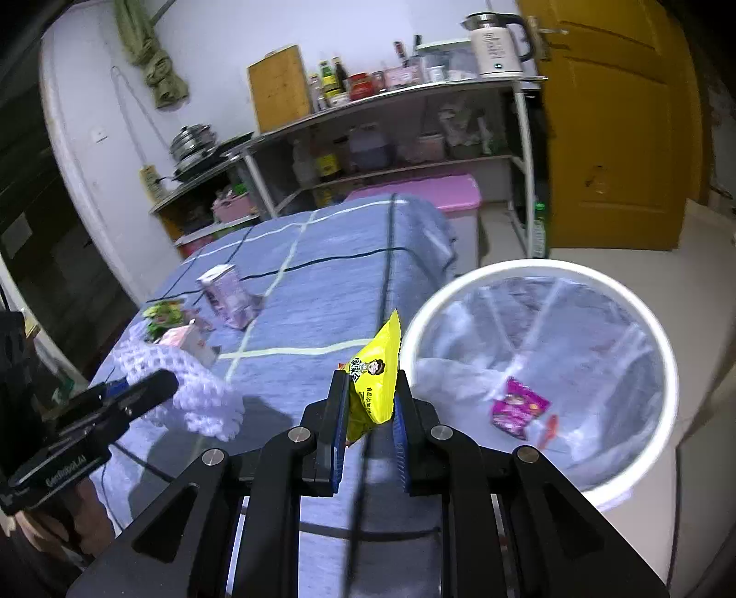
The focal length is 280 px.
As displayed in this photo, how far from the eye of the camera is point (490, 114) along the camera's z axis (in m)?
0.92

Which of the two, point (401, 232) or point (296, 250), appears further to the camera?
point (296, 250)

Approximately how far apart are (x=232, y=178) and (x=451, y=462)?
4.257ft

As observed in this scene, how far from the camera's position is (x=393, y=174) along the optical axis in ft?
3.77

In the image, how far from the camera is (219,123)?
122.1cm

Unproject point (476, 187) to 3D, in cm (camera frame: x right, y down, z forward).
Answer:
(39.7, -44.0, 89.7)

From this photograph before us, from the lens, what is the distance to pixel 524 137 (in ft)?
2.17

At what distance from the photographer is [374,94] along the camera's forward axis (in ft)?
3.13

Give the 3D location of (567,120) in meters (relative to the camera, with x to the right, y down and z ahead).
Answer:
(0.716, -0.675, 0.642)

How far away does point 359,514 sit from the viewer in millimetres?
141

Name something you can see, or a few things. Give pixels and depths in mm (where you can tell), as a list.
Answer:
- pink wrapper (518, 407): 279 mm
- yellow snack packet (375, 382): 111 mm
- white bin (663, 350)

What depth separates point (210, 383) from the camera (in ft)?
0.50

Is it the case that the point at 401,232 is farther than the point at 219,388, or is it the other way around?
the point at 401,232

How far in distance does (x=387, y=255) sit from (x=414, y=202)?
7.83 inches

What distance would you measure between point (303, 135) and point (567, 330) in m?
1.27

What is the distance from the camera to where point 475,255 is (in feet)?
3.17

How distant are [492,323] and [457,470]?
262 mm

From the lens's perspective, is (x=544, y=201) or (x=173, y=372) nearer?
(x=173, y=372)
